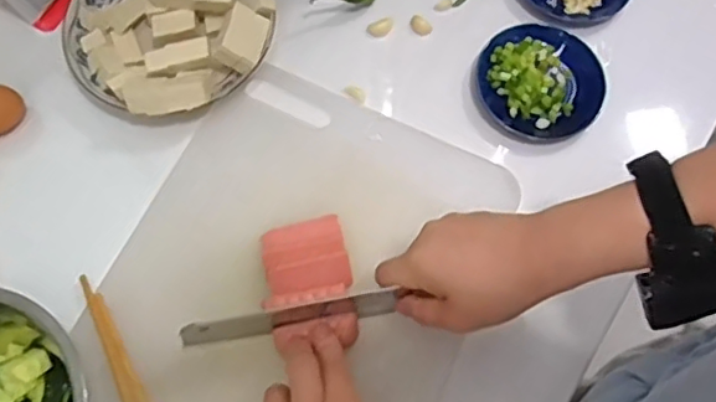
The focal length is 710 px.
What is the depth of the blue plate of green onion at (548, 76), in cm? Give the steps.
Edge pixels: (474, 83), (606, 83)
Actual span ~ 11.4 cm
Apparent span = 606 - 474 = 132 px
Distance from the camera = focal length * actual span / apparent span = 710 * 11.4 / 132 = 61.3 cm
